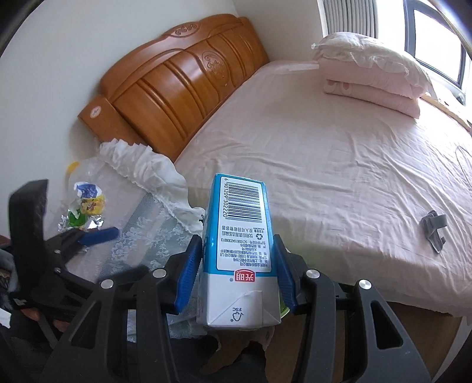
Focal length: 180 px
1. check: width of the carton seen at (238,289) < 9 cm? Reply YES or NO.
YES.
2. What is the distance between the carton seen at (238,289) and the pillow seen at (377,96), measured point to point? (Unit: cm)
112.2 cm.
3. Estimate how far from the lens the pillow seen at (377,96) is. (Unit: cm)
65.4 cm.
